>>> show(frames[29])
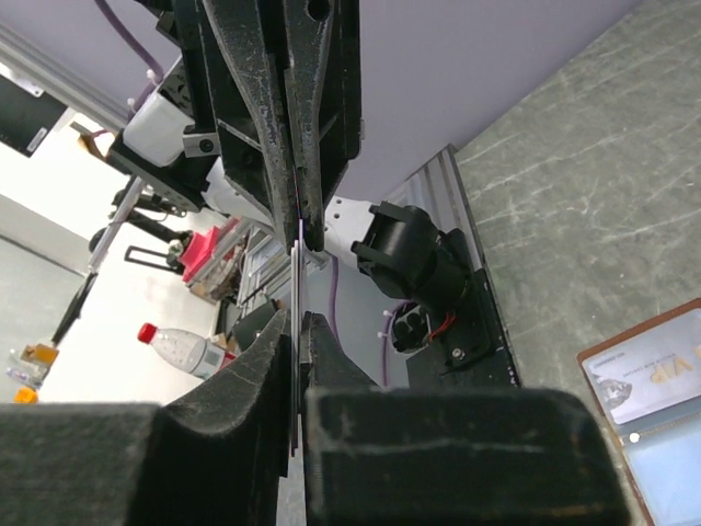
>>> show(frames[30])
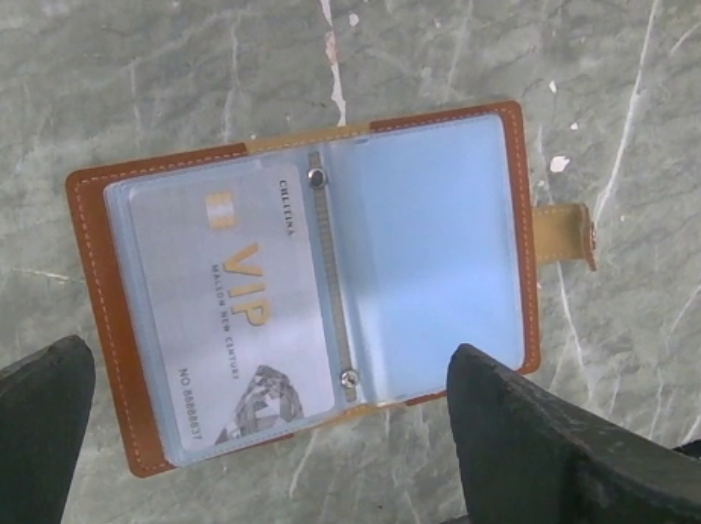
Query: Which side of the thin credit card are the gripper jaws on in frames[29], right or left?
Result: left
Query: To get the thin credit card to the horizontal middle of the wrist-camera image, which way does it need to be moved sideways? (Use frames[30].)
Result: right
